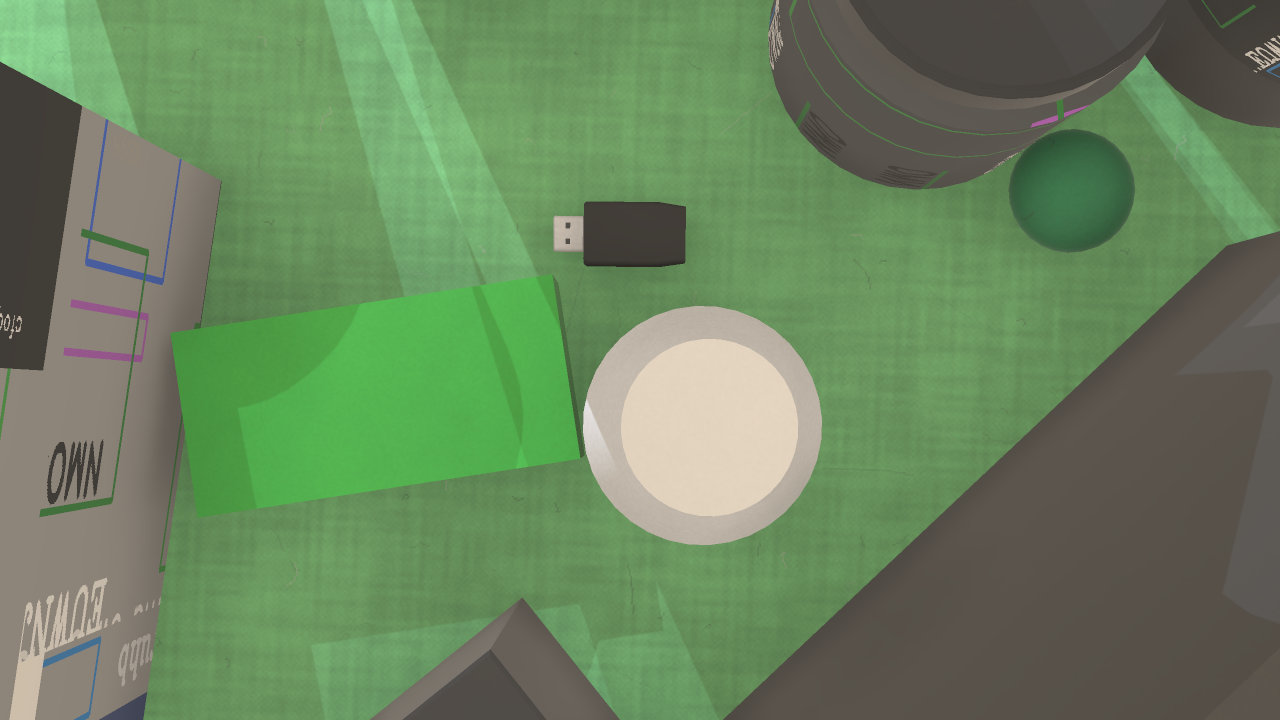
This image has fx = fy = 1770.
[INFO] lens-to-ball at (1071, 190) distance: 385 mm
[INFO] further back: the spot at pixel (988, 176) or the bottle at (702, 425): The spot at pixel (988, 176)
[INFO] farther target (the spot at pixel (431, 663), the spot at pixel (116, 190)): The spot at pixel (431, 663)
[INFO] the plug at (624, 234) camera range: 404 mm
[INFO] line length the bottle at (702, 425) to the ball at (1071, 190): 129 mm
